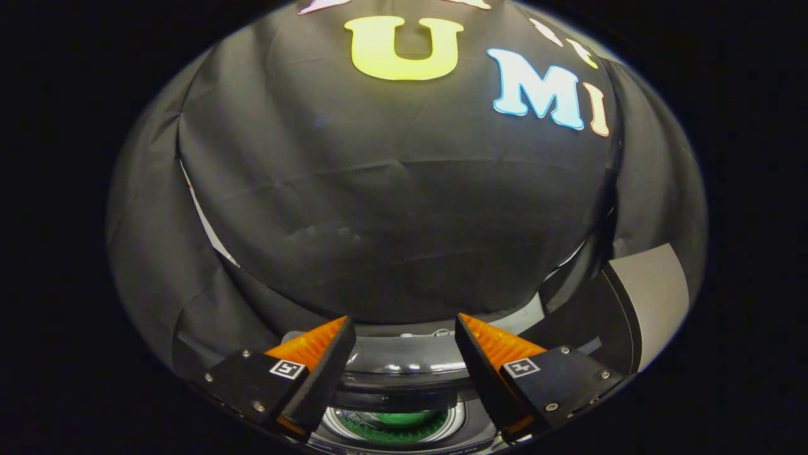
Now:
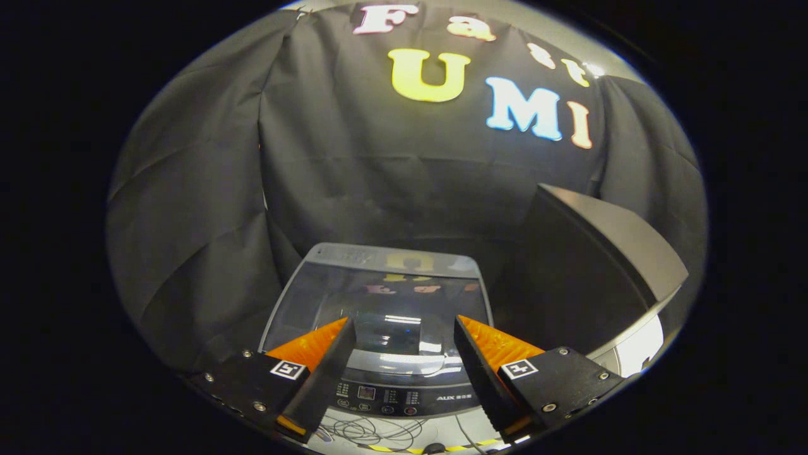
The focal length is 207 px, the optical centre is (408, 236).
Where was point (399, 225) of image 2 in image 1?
[388, 250]
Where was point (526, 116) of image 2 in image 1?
[543, 99]
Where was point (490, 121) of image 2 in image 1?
[498, 104]
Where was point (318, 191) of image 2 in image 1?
[275, 228]
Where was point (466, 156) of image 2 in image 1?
[469, 155]
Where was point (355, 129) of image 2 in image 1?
[304, 135]
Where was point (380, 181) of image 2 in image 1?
[354, 201]
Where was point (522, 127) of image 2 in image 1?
[540, 113]
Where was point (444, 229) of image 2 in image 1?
[443, 248]
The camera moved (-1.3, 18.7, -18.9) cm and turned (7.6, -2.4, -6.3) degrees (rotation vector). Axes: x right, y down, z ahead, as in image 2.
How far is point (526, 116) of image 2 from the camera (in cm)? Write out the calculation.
In image 1: (543, 99)
Lens distortion: too large to triangulate
Depth ≈ 61.8 cm
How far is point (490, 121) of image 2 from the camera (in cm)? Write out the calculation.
In image 1: (498, 104)
Lens distortion: too large to triangulate
Depth ≈ 64.5 cm
